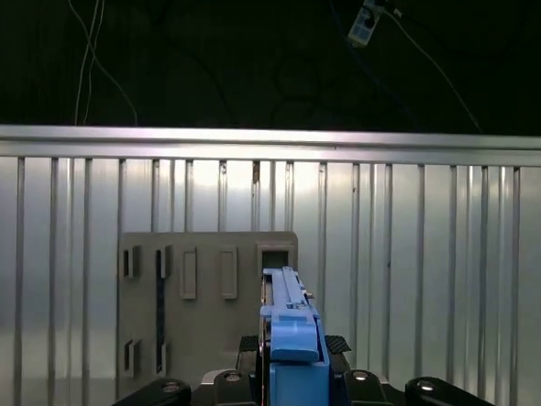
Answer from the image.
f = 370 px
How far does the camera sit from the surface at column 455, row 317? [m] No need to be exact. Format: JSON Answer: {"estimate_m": 0.43}
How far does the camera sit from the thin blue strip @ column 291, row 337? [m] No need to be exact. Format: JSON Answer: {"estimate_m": 0.13}
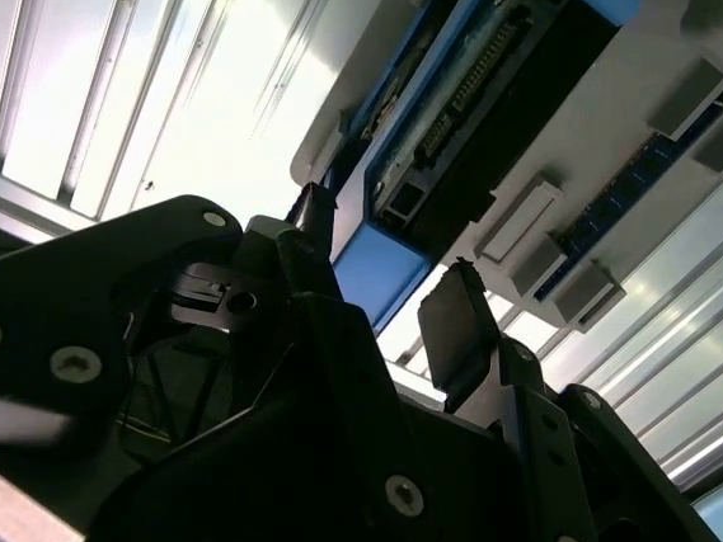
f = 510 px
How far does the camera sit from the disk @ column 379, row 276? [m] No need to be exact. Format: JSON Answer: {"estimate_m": 0.13}
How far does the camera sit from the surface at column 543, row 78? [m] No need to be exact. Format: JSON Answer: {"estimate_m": 0.11}
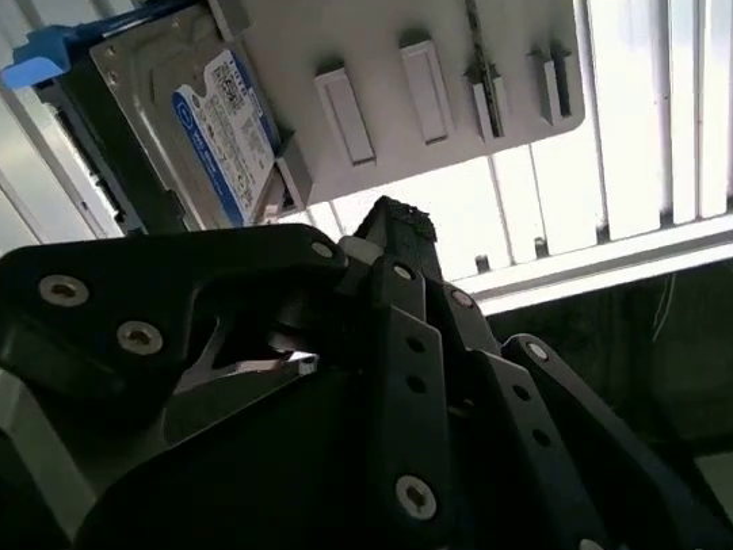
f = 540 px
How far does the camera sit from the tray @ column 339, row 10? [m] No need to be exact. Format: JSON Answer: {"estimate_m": 0.27}
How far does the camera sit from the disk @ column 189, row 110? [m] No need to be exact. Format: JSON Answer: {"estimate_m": 0.20}
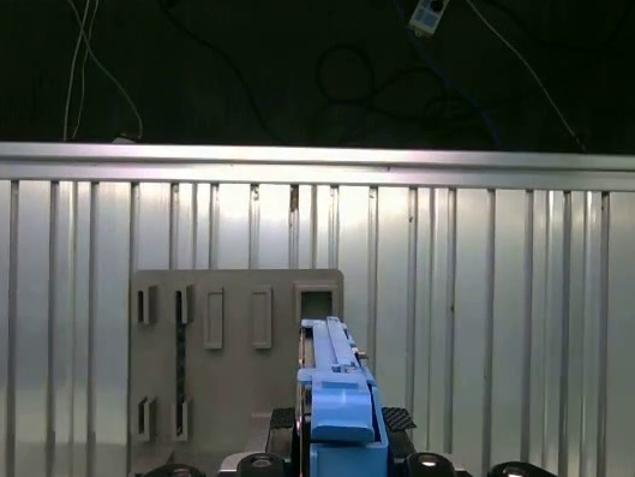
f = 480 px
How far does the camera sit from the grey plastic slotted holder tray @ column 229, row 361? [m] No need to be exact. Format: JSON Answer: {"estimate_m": 0.46}
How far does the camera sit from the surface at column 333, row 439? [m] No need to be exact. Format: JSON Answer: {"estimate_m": 0.13}
